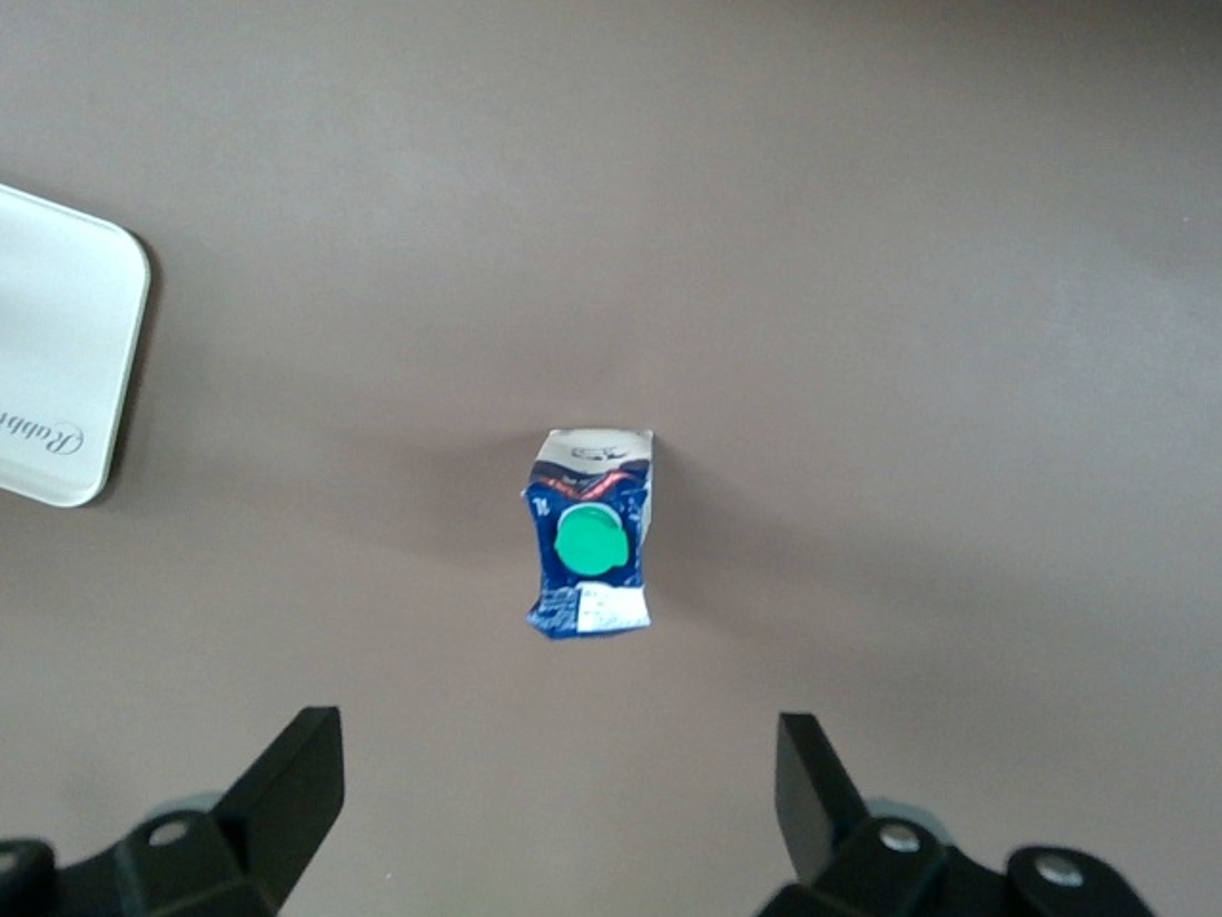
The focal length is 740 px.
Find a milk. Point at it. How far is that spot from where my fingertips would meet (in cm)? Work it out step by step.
Where the fingertips would meet: pixel (567, 730), depth ≈ 16.4 cm
Milk: pixel (594, 537), depth ≈ 35.0 cm
Forward = object depth - fingertip depth = 35.0 - 16.4 = 18.6 cm
Right of the fingertips ≈ 0.1 cm
Down from the fingertips ≈ -2.4 cm
Total distance = √(forward² + right² + down²) = √(18.6² + 0.1² + (-2.4)²) = 18.8 cm
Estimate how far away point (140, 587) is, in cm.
58.6
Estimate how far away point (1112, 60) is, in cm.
47.8
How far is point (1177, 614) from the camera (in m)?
0.54
